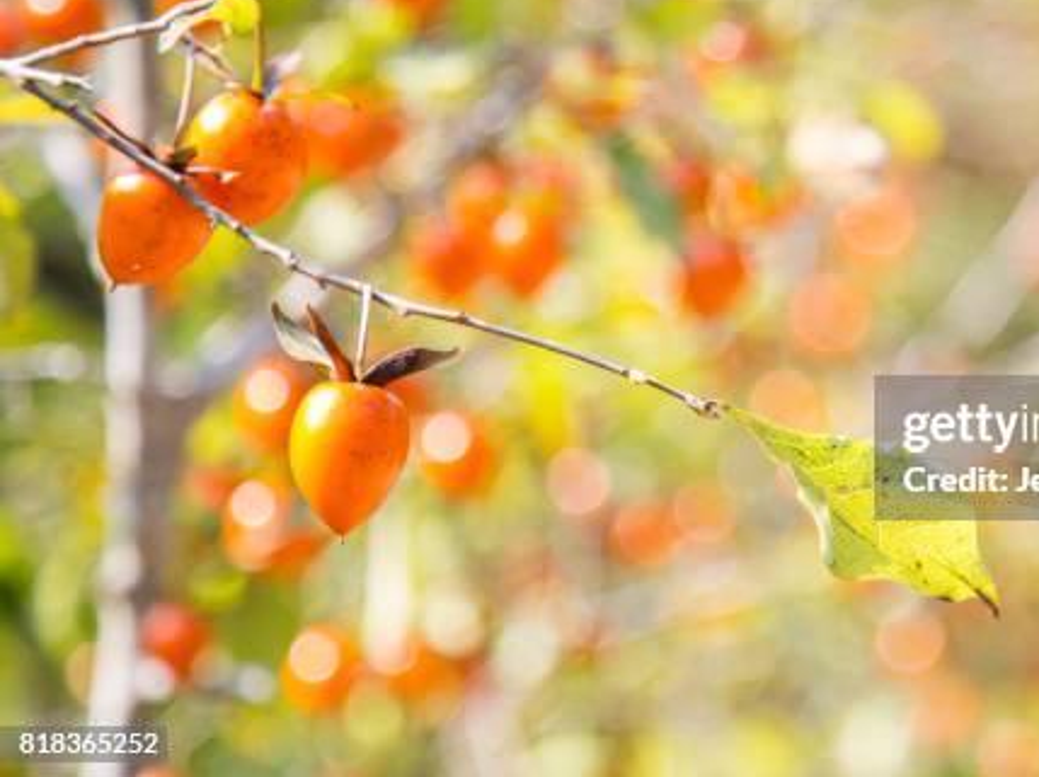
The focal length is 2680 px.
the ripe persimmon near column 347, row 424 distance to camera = 41.0 centimetres
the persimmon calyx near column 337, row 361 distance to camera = 41.7 centimetres
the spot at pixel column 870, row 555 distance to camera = 41.8 centimetres
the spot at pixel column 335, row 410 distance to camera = 41.1 centimetres
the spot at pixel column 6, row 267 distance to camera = 55.4 centimetres
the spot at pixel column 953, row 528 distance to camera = 42.0 centimetres
